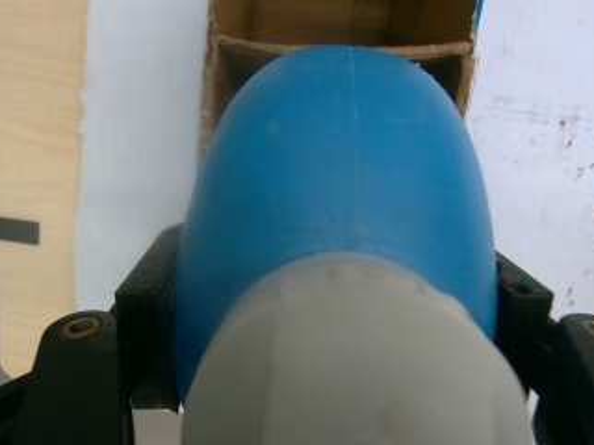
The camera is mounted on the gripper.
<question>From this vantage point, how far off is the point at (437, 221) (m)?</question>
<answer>Its depth is about 0.08 m.</answer>
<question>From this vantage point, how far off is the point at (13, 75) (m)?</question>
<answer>Its depth is about 0.32 m.</answer>
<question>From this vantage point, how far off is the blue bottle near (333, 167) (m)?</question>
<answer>Its depth is about 0.08 m.</answer>
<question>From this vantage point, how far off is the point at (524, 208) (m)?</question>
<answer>Its depth is about 0.33 m.</answer>
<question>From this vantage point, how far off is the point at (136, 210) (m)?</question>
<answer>Its depth is about 0.33 m.</answer>
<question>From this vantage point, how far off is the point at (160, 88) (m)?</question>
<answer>Its depth is about 0.31 m.</answer>
